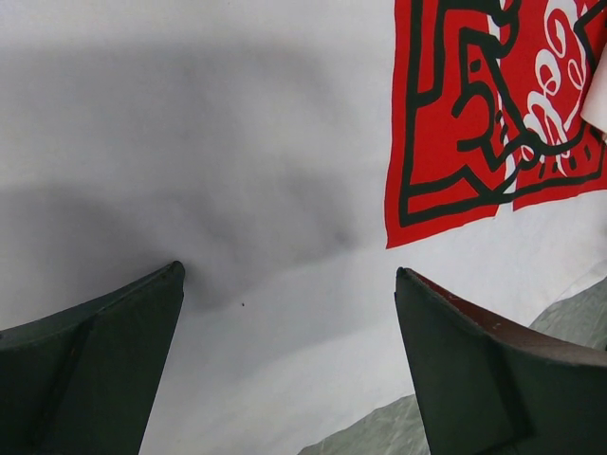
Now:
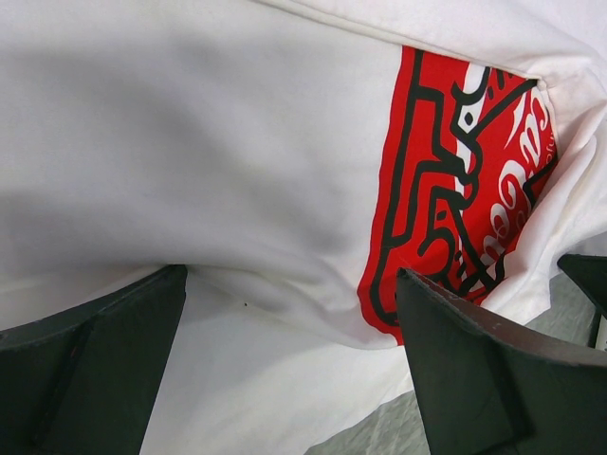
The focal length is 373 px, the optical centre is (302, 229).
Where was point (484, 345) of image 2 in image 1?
on the gripper
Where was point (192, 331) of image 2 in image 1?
[240, 221]
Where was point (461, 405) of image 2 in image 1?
on the gripper
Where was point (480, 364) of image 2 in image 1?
on the gripper
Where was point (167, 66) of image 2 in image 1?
out of view
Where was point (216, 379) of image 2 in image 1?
[257, 280]
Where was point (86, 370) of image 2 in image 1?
on the gripper
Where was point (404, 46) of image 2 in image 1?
out of view
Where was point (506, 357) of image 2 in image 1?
on the gripper
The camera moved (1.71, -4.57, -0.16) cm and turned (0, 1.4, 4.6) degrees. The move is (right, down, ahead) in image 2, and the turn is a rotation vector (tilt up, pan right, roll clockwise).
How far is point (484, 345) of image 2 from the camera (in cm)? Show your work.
Same point in image 1: it moves with the camera, so can't triangulate
Depth ≈ 7.6 cm
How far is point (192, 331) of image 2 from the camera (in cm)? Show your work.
Same point in image 1: (240, 221)
Lens distortion: small
Corrected for the turn = (240, 221) rotated by (0, -1.4, -4.6) degrees = (230, 226)
Parallax in y = 226 − 331 = -105 px
Pixels from centre = 226 − 229 = -3 px
Depth = (focal length × move down − pixels from centre × move ahead) / parallax = (373 × (-4.57) − (-3) × (-0.16)) / (-105) = (-1704.61 − 0.48) / (-105) = -1705.09 / (-105) = 16.2 cm
